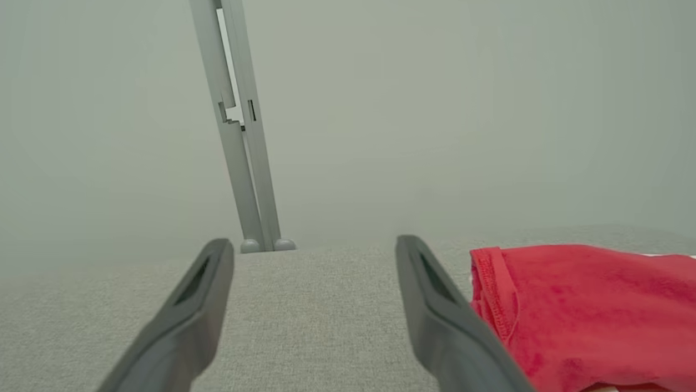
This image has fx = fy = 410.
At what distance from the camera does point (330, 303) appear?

35.8 cm

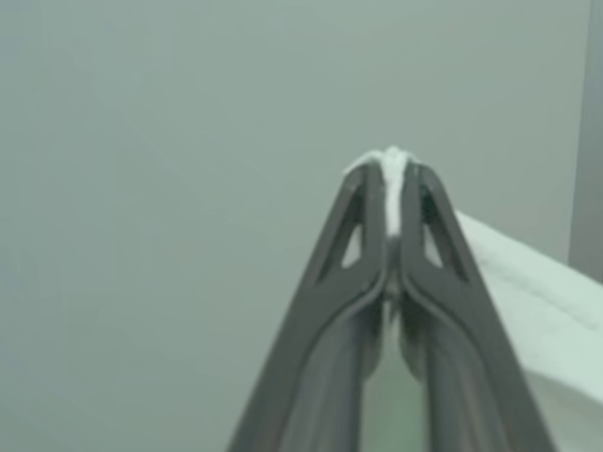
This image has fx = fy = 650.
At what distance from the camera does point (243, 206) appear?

45.2 cm

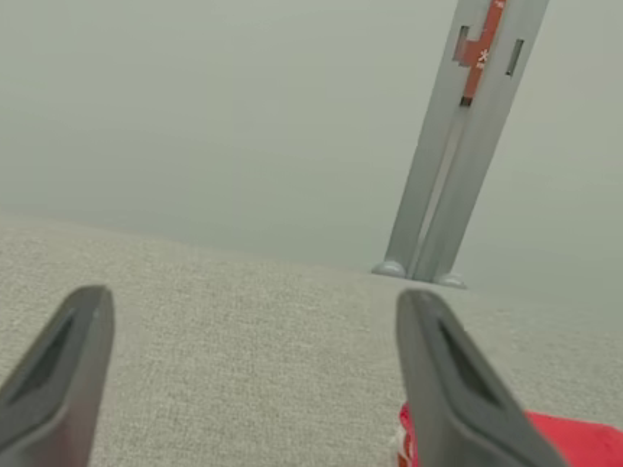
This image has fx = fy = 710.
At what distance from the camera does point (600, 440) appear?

26.5 cm

